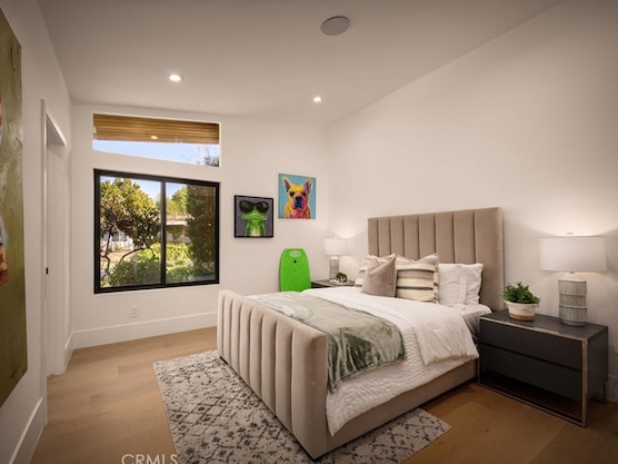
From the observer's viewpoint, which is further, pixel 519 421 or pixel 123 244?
pixel 123 244

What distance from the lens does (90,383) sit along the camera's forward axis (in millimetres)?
2500

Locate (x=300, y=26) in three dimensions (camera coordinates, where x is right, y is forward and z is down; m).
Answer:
(-0.07, 2.43, -1.64)

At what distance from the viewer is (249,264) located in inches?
172

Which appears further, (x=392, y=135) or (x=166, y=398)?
(x=392, y=135)

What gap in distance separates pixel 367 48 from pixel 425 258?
6.67 ft

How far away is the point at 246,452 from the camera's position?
5.49 ft

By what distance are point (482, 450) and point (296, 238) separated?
11.3 feet

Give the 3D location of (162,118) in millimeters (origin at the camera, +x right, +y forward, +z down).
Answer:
(-1882, 3899, -1456)

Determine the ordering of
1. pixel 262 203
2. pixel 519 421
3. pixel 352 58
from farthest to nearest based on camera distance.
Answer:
pixel 262 203, pixel 352 58, pixel 519 421

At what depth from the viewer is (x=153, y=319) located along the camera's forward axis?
12.2 ft

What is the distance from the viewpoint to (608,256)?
7.25ft

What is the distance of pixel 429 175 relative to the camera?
3.40 meters

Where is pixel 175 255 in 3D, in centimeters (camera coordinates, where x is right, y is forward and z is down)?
(-175, 394, 31)

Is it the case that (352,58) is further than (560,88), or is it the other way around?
(352,58)

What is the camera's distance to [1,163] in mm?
1282

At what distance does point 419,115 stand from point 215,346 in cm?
347

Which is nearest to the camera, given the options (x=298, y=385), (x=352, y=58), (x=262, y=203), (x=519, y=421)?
(x=298, y=385)

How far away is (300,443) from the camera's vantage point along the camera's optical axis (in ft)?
5.56

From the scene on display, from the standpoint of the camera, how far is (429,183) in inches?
134

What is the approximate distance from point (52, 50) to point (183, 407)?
3034mm

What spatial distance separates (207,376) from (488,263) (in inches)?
106

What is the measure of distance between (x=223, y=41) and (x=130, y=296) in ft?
9.64
